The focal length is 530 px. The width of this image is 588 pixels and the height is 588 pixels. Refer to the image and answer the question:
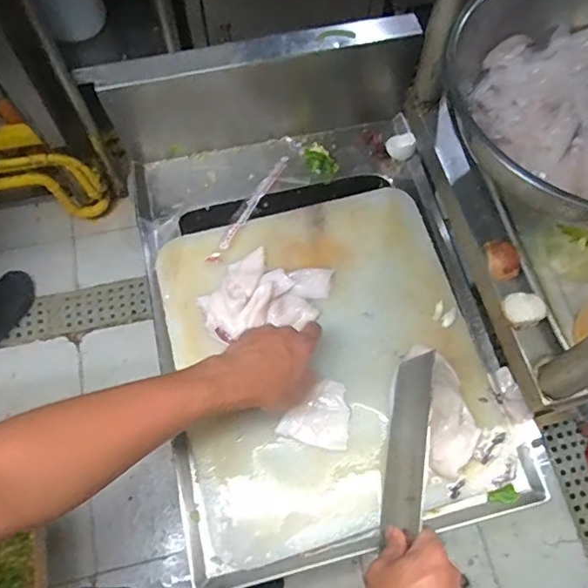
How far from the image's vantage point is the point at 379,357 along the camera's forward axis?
2.051 feet

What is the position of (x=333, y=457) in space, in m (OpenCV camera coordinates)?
(0.043, 0.178, 0.575)

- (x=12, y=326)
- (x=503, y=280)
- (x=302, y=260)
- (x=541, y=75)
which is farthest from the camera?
(x=12, y=326)

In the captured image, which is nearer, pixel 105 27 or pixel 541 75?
pixel 541 75

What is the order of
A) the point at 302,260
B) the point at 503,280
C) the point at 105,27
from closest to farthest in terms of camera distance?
the point at 503,280 → the point at 302,260 → the point at 105,27

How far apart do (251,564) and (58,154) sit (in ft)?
3.67

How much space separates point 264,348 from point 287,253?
0.19 m

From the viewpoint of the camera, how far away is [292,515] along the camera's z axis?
559mm

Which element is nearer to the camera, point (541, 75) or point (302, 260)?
point (541, 75)

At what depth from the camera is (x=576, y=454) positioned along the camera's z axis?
52.03 inches

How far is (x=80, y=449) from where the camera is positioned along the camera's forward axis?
40.1 cm

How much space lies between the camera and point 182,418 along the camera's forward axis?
0.45m

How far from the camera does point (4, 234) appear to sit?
156.3 cm

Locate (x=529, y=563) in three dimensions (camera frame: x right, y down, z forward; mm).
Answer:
(557, 637, 1231)

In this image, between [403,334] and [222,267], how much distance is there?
23.5 centimetres

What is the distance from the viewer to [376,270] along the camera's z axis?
2.180 feet

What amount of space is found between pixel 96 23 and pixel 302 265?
87.1 cm

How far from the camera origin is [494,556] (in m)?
1.25

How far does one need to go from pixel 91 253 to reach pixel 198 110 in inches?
39.69

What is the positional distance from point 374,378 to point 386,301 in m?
0.10

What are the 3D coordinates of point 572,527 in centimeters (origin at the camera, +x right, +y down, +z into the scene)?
(66.4, 55.6, 123.5)

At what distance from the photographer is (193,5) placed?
1263mm

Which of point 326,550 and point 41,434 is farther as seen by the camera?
point 326,550
